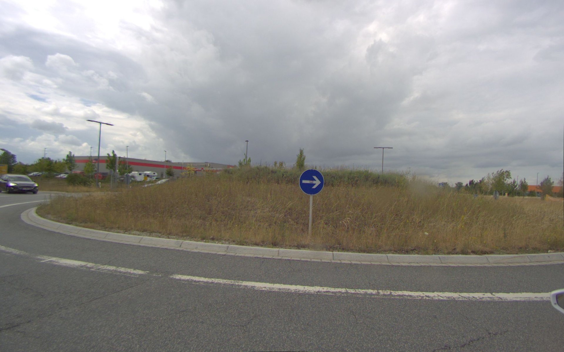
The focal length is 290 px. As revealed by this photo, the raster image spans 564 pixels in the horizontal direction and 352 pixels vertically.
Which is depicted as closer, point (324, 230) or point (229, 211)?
point (324, 230)

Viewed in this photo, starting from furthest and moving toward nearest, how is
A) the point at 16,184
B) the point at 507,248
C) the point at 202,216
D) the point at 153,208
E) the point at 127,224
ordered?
the point at 16,184 > the point at 153,208 > the point at 202,216 > the point at 127,224 > the point at 507,248

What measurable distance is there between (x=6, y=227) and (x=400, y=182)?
13.9 meters

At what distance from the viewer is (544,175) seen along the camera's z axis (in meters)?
55.4

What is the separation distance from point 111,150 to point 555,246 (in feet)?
214

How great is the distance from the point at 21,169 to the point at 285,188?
94.9m

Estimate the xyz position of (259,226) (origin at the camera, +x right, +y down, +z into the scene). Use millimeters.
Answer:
(-634, 1205, 7436)

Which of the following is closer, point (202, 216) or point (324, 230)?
point (324, 230)

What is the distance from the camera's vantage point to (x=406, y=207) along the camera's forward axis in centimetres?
857

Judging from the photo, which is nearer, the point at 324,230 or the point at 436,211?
the point at 324,230

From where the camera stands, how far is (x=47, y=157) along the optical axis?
233ft

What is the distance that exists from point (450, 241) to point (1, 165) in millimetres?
85664

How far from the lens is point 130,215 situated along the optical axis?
9.29m

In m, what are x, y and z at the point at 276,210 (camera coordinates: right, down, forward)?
(-0.24, 0.95, 8.78)

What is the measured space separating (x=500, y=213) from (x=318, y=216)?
7.56 m

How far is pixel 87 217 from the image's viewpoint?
7945 millimetres

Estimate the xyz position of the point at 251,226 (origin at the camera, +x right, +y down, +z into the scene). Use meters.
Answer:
(-0.84, 1.20, 7.55)

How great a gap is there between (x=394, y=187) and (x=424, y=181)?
2.16 m

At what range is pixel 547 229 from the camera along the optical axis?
7917 mm

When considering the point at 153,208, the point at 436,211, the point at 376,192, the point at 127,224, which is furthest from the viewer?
the point at 376,192

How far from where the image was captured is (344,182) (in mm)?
12902

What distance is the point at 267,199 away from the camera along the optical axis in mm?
9777

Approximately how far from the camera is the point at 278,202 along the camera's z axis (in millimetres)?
9293
